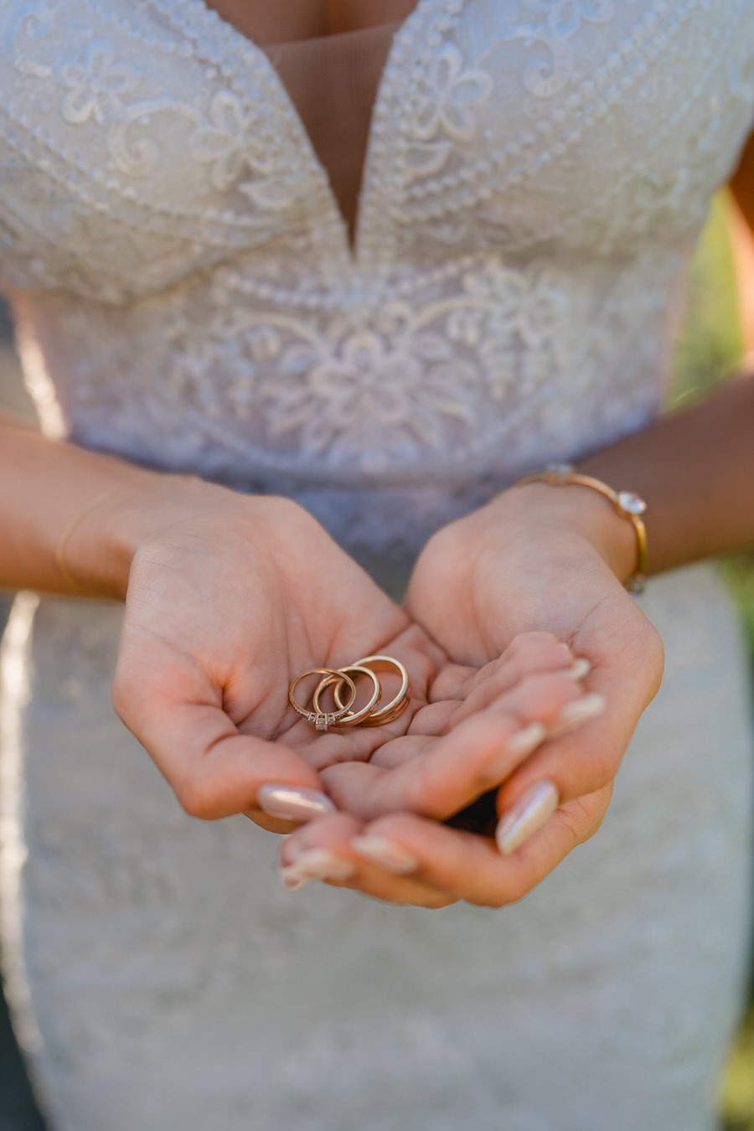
Camera-to-gold ring @ (394, 703) range?
Answer: 47.3 centimetres.
how wide is the gold ring @ (394, 703), more than 4 centimetres?
Answer: Nope.
